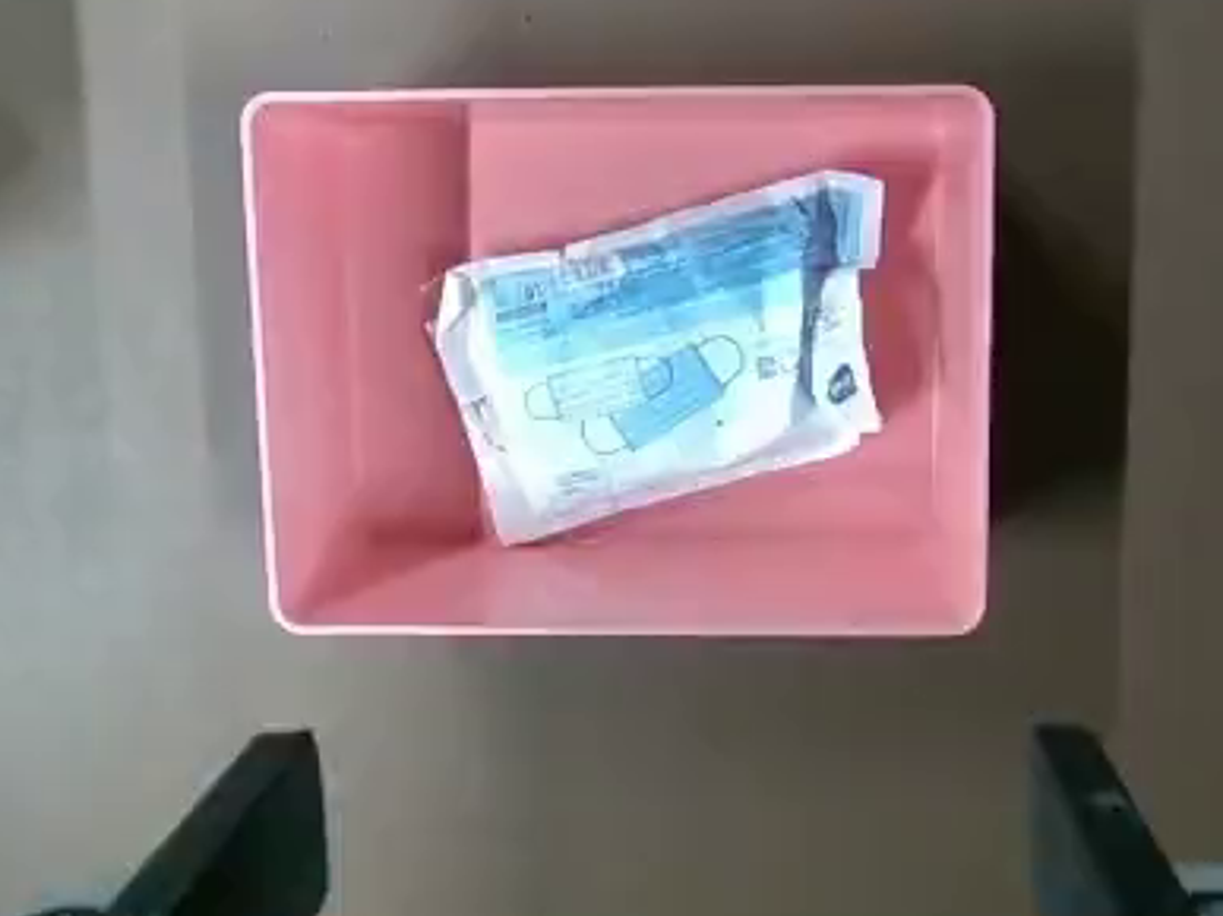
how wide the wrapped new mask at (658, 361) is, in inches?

about 5.3 in

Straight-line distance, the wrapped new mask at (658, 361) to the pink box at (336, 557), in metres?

about 0.187 m

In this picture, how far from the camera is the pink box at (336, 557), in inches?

about 23.8 in

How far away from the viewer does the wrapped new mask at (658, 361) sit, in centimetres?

about 60.5 cm

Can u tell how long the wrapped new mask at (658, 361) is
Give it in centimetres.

about 21.0 cm

